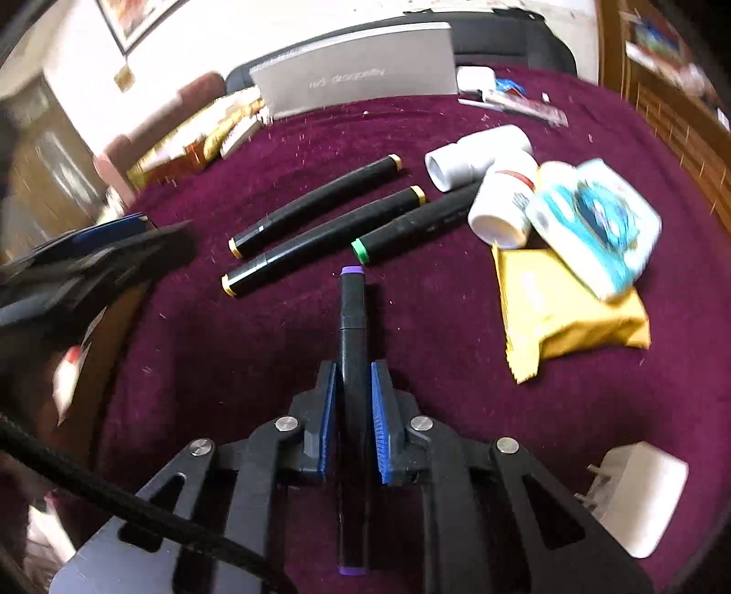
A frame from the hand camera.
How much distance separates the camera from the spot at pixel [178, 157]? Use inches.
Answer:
12.5 inches.
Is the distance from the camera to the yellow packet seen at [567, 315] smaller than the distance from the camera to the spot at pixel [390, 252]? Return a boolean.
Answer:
True
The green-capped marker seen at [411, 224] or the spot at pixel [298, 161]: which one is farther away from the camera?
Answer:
The spot at pixel [298, 161].
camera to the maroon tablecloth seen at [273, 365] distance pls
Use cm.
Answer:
14.4 centimeters.
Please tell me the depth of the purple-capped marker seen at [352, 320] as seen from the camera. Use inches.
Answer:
5.1 inches.
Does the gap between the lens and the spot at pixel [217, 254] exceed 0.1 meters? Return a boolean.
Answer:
True
